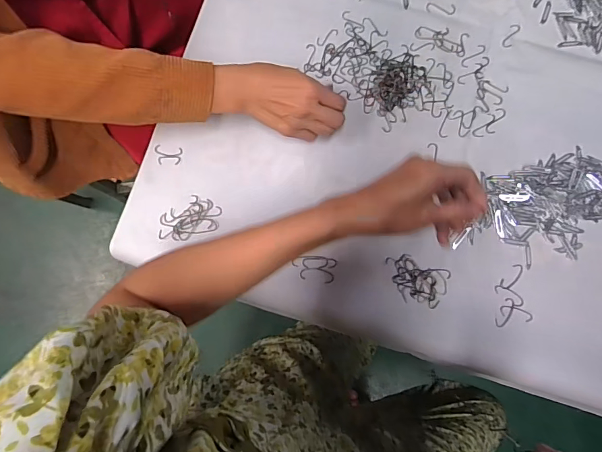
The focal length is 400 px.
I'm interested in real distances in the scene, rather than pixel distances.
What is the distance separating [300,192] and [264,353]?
0.243 m

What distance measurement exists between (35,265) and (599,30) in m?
1.570

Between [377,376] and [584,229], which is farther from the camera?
[377,376]

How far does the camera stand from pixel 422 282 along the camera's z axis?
46.6 centimetres

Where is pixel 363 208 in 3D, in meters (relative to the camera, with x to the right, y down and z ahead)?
(0.050, -0.014, 0.313)

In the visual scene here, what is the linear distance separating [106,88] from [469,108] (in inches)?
16.27

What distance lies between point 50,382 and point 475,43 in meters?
0.556

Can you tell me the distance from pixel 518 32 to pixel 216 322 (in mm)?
1022

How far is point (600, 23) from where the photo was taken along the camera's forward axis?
48.6 centimetres

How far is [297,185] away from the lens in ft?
1.623

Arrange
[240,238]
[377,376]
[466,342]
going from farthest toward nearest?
[377,376] → [466,342] → [240,238]

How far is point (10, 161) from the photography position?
591mm

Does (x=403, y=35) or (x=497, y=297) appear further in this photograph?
(x=403, y=35)

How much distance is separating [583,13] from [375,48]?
0.280m

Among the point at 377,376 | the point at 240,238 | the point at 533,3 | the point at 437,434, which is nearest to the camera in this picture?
the point at 240,238

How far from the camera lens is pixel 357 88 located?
508 mm

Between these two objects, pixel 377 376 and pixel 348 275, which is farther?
pixel 377 376

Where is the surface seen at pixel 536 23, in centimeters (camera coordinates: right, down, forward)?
(31.1, -26.6, 49.5)

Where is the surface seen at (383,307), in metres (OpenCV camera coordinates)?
(0.099, 0.098, 0.468)

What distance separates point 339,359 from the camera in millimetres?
637

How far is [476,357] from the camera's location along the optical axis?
1.458 feet

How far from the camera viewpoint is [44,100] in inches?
15.65

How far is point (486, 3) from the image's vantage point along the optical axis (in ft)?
1.673
